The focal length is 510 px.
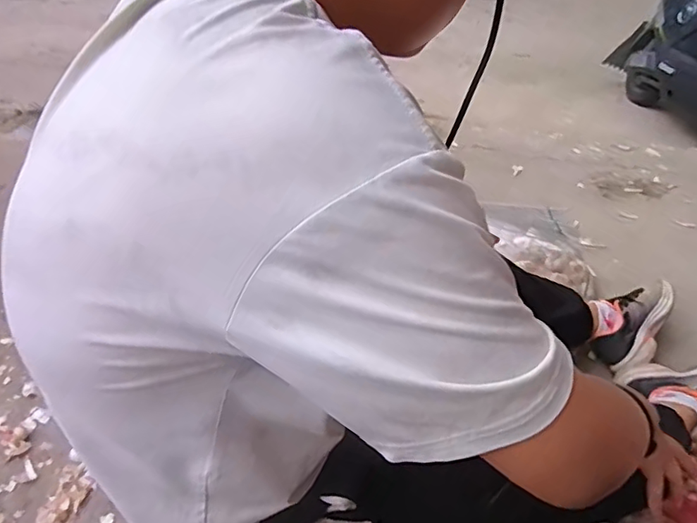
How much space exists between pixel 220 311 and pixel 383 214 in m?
0.117

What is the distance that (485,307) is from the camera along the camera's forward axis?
0.958 ft

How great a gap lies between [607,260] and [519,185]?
37.3 cm

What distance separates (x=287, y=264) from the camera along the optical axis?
11.31 inches

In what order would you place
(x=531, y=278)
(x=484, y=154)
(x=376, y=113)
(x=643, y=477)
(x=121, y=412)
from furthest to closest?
(x=484, y=154)
(x=531, y=278)
(x=643, y=477)
(x=121, y=412)
(x=376, y=113)

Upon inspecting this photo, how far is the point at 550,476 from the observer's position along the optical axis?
0.318 metres

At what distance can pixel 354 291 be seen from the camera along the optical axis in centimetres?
28.4

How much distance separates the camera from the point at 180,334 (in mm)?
327

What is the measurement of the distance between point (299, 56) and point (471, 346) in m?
0.186

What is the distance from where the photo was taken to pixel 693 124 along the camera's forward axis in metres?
2.424

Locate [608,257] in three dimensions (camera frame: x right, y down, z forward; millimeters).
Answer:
(711, -11, 1412)

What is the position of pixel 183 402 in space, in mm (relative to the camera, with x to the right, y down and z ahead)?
(-130, 111, 398)

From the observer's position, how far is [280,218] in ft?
0.906

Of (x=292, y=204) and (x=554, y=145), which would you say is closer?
(x=292, y=204)

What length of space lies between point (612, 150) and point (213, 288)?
6.249ft

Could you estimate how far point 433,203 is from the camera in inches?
10.67

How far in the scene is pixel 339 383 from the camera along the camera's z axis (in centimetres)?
30.8

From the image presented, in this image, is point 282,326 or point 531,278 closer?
point 282,326

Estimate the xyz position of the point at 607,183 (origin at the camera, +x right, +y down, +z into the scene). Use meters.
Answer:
(0.843, -0.253, 1.679)

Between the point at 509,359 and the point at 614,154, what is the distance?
71.15 inches

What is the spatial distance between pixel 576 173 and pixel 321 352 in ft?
5.441

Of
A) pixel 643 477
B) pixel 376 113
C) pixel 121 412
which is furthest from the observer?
pixel 643 477

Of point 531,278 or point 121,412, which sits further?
point 531,278
